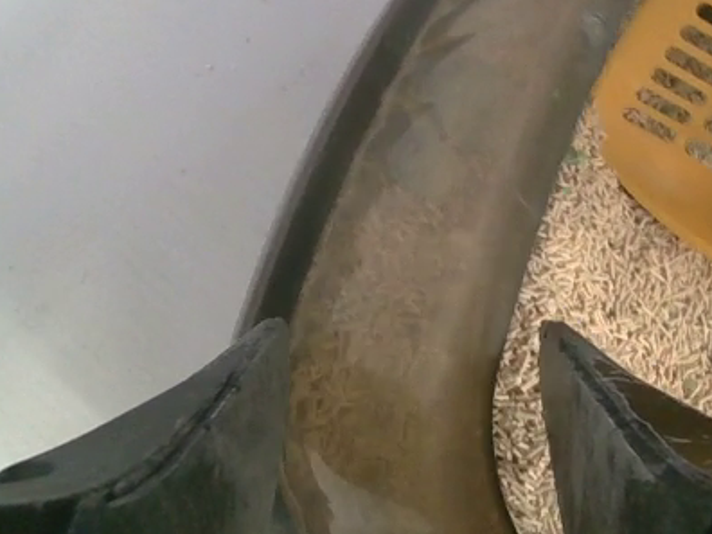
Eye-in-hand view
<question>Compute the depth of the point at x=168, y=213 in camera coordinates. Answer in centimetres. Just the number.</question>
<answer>21.5</answer>
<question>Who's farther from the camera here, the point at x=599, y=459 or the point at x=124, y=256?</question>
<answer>point at x=124, y=256</answer>
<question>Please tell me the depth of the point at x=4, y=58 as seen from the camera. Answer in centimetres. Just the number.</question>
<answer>20.6</answer>
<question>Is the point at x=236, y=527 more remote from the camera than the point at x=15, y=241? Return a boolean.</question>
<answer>False</answer>
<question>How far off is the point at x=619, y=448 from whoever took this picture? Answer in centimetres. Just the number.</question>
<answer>8.6</answer>
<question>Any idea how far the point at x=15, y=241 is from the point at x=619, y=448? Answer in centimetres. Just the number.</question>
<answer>17.4</answer>
